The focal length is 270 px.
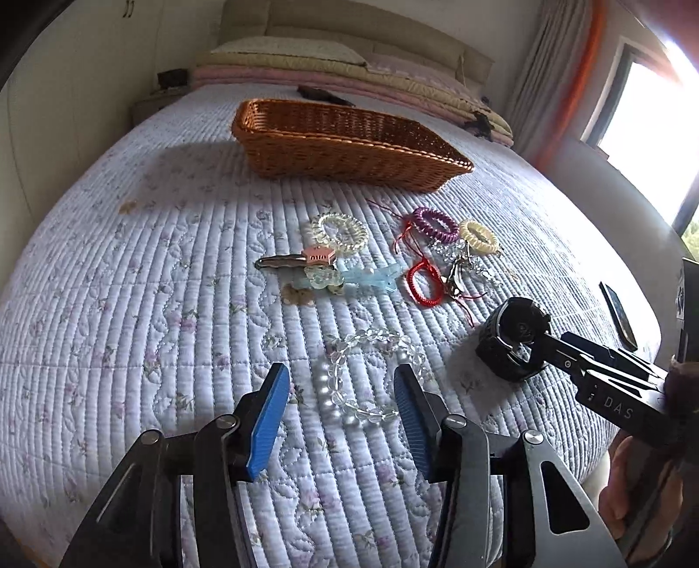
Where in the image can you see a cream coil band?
(478, 236)

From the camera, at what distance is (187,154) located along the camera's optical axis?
27.5 centimetres

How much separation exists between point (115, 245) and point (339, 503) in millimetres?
246

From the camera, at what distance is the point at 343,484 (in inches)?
4.42

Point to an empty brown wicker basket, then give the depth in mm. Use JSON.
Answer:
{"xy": [349, 148], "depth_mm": 229}

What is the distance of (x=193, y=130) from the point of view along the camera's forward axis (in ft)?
1.11

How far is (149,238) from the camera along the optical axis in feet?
0.58

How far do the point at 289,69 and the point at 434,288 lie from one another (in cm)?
114.4

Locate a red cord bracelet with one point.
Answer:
[423,282]

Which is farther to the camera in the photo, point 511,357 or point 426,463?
point 511,357

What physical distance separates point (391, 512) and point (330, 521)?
0.107ft

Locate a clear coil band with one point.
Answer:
(341, 231)

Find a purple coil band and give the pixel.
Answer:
[434, 223]

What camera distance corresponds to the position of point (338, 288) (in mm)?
181

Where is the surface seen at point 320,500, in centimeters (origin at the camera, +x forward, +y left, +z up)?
(10.5, 1.2, -9.8)

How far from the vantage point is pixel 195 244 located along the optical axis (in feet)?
0.60

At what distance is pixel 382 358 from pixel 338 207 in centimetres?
15.8

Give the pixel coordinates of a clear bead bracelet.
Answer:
(371, 372)

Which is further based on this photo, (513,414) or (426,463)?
(513,414)

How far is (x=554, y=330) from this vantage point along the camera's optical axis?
222 millimetres

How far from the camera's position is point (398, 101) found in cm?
98.2

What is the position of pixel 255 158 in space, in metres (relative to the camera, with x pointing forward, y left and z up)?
(0.232, 0.088, 0.139)

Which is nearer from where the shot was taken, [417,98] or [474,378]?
[474,378]
